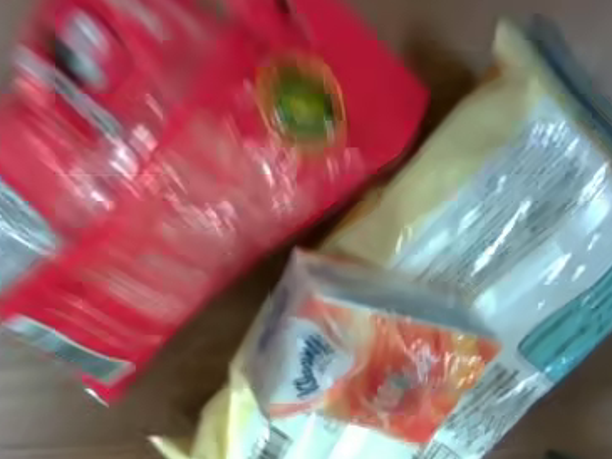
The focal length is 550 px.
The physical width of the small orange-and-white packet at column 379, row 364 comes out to 5.2 cm.
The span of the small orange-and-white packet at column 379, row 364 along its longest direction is 7.6 cm.
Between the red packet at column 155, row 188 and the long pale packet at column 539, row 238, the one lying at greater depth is the long pale packet.
